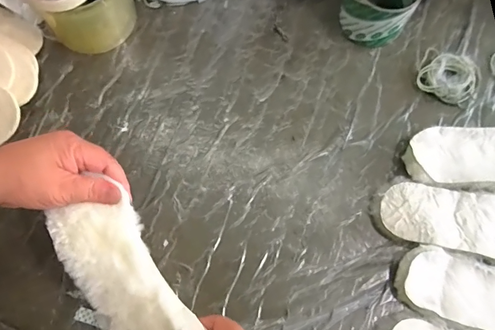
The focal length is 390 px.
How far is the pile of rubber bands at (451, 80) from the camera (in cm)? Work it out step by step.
Edge pixels: (417, 70), (477, 86)
Real size ~ 7.5 cm
Size in the image = sqrt((477 - 417)**2 + (86 - 70)**2) = 62 px
Distance from the camera = focal length * real size / size in the image = 390 * 7.5 / 62 = 47.2 cm
